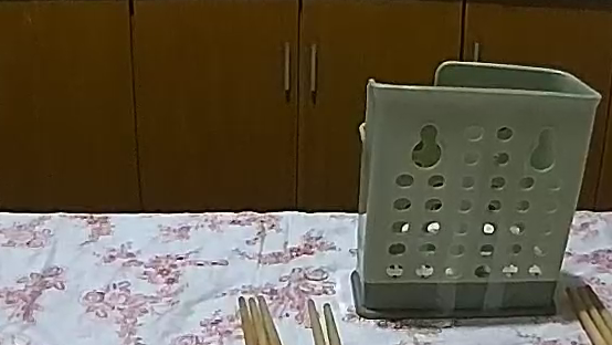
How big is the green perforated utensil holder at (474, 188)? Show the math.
True size ≈ 15.3 cm
Opposite edges: (467, 317), (484, 65)
Size in the image = sqrt((484 - 467)^2 + (317 - 65)^2) = 253 px
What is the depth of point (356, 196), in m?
1.614
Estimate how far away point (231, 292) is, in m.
0.426
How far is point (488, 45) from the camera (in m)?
1.478
